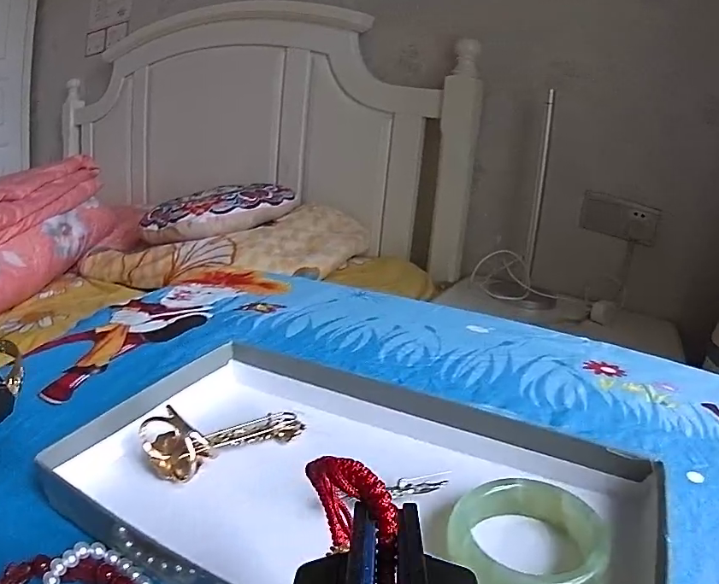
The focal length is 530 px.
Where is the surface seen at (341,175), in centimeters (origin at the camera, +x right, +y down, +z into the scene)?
(-4.6, -29.6, 131.2)

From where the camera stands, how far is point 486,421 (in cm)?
28.8

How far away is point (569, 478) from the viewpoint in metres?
0.267

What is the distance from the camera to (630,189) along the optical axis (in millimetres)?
1032

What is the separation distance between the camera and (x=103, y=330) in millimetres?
449

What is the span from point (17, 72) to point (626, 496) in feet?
8.318

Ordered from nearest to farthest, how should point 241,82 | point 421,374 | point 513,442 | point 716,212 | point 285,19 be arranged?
point 513,442 → point 421,374 → point 716,212 → point 285,19 → point 241,82

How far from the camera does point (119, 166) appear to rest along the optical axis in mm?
1683

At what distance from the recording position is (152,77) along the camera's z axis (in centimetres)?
152.0

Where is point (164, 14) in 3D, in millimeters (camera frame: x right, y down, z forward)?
(-638, -948, 1500)

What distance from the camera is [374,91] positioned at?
1219mm

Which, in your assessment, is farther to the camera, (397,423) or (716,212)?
(716,212)

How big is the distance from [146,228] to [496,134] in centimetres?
81.6

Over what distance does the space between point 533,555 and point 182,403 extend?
226 millimetres

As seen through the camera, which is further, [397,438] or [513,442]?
[397,438]

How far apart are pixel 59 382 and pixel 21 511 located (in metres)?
0.152

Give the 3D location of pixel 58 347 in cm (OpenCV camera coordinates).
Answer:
(-26.6, 3.8, 41.2)

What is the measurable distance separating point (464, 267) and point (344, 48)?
0.625 m

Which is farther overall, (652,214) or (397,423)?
(652,214)

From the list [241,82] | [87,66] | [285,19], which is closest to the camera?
[285,19]

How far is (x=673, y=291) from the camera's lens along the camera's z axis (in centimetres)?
103.0

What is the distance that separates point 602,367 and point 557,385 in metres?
0.066

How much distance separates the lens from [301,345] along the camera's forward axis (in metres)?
0.437
